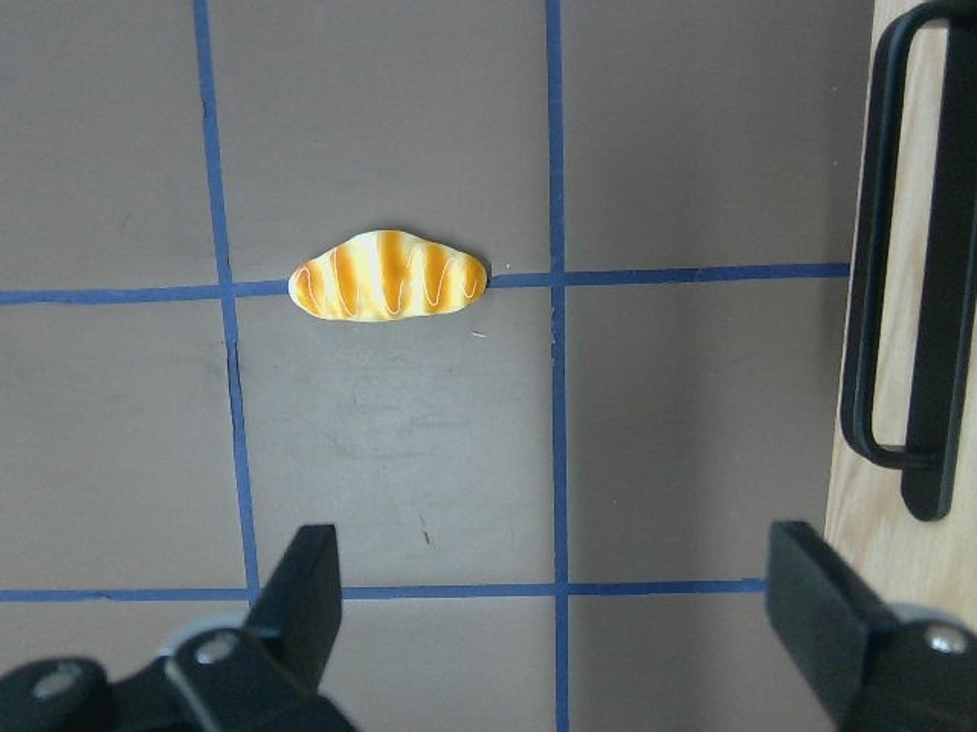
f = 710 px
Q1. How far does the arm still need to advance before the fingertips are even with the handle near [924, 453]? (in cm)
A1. 13.2

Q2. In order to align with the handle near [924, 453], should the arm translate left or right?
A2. right

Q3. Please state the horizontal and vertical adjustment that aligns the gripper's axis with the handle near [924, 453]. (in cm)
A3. right: 15.8 and down: 2.5

